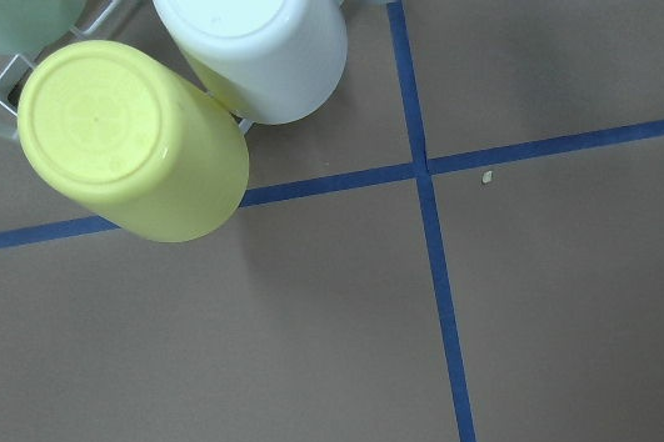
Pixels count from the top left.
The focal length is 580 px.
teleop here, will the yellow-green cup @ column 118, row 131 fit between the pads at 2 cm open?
No
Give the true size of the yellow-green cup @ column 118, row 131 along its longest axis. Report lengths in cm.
10 cm
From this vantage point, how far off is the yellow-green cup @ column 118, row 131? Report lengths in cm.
20 cm
